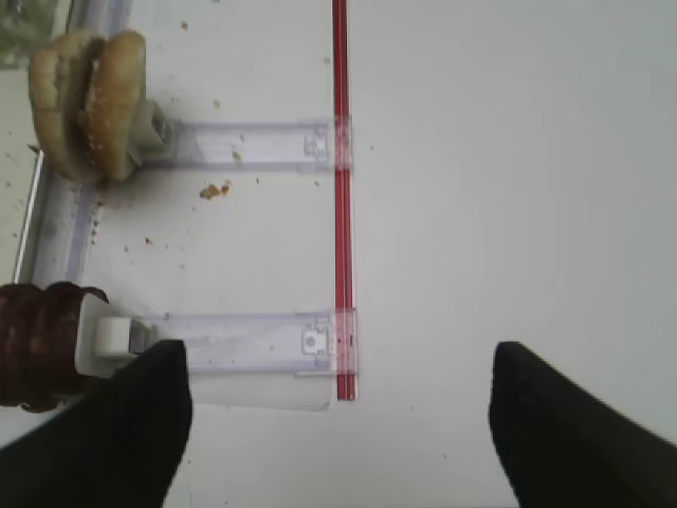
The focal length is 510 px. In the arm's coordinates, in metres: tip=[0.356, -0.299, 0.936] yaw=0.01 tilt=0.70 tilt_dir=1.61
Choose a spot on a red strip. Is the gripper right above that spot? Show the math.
Red strip: pixel (342, 100)
Where the gripper would land: (344, 398)
Gap right in the picture ≈ -0.003 m
Gap up in the picture ≈ 0.197 m
Picture right, in the arm's axes = (cos(yaw), sin(yaw)) = (cos(0.01), sin(0.01)) = (1.000, 0.010)
Picture up, in the arm's axes = (-sin(yaw), cos(yaw)) = (-0.010, 1.000)
Move = gap right · picture right + gap up · picture up = -0.003 · (1.000, 0.010) + 0.197 · (-0.010, 1.000) = (-0.005, 0.197) m
New position = tip + move = (0.356, -0.299) + (-0.005, 0.197) = (0.351, -0.102) m
Length of the move = √((-0.005)² + 0.197²) = 0.197 m
Lined up (within 0.02 m)? 0.197 ≥ 0.02, so no
